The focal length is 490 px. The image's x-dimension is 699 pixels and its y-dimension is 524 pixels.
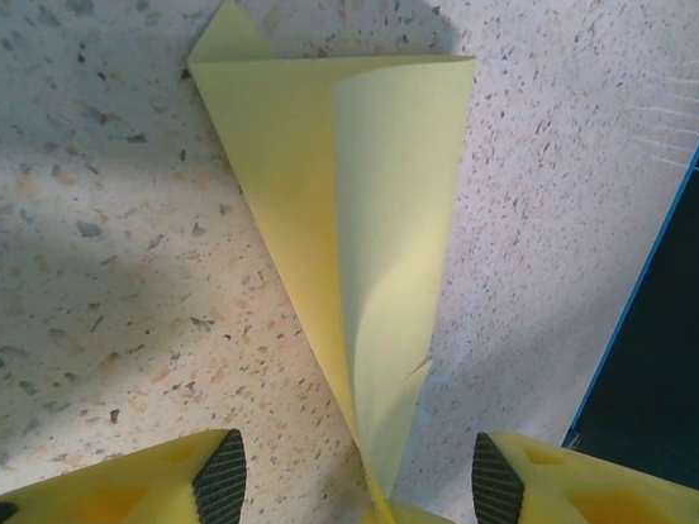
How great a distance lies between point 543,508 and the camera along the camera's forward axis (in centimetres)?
6.1

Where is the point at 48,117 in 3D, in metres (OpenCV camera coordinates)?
(-0.045, -0.022, 0.074)

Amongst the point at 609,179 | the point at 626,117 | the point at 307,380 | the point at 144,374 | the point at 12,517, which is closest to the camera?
the point at 12,517

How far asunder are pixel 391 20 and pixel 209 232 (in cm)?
6.7

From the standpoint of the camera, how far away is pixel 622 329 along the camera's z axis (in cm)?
62.5

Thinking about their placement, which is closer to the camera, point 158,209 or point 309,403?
point 158,209

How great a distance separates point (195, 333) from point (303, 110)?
56mm

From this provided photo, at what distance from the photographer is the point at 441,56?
0.129 metres

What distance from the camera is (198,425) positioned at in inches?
4.83

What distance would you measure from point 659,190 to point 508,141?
0.322 metres

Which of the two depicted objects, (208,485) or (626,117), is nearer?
(208,485)

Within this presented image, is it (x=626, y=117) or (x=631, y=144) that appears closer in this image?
(x=626, y=117)

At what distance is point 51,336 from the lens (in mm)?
87

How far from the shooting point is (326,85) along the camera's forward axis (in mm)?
84

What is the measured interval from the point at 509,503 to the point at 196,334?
0.239 ft

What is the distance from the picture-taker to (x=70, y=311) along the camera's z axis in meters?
0.088

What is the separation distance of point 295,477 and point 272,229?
10.1 cm

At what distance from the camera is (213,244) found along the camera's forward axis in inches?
4.15

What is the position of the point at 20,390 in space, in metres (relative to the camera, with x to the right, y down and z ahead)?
(-0.058, 0.023, 0.086)

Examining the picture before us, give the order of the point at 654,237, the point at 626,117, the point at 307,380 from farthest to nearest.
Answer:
the point at 654,237 > the point at 626,117 > the point at 307,380

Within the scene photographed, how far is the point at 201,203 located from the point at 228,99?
0.022m

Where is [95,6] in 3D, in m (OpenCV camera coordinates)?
(-0.038, -0.038, 0.073)

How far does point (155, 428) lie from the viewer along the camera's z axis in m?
0.112
